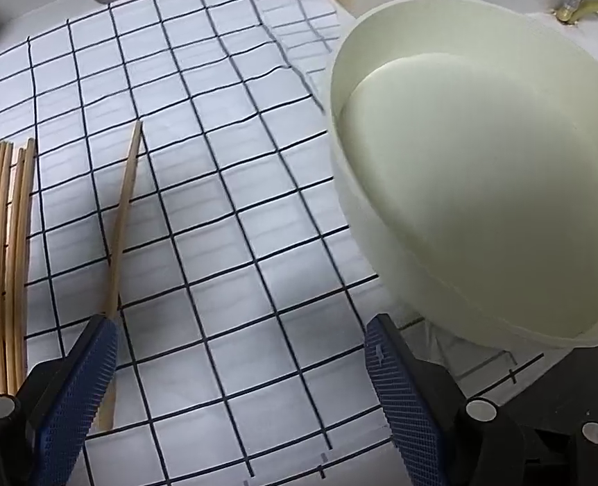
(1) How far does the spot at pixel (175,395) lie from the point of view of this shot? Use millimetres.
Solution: Approximately 236 millimetres.
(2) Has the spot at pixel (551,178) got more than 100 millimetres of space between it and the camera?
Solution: Yes
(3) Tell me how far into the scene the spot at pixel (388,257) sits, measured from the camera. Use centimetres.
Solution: The spot at pixel (388,257) sits about 22.2 centimetres away.
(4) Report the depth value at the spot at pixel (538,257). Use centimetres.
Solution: I'd estimate 26.8 centimetres.
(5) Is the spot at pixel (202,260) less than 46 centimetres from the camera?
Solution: Yes
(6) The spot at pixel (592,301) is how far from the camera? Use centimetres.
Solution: Roughly 25.4 centimetres.
